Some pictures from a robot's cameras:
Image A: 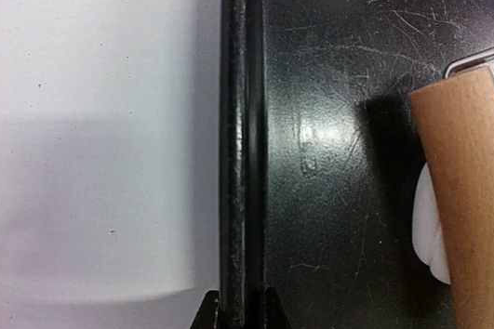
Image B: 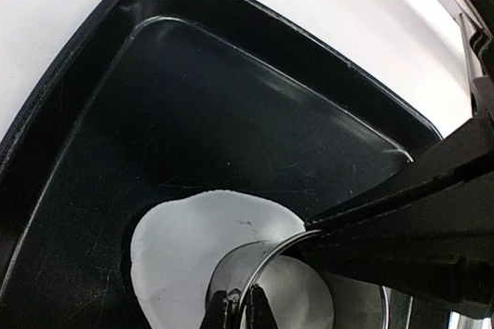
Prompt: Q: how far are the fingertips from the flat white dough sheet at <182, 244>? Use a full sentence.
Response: Measured from the fingertips, the flat white dough sheet at <182, 244> is 4.1 cm away.

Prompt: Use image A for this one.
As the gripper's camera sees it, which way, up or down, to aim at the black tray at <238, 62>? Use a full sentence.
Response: The gripper, to aim squarely at the black tray at <238, 62>, must move in the image up.

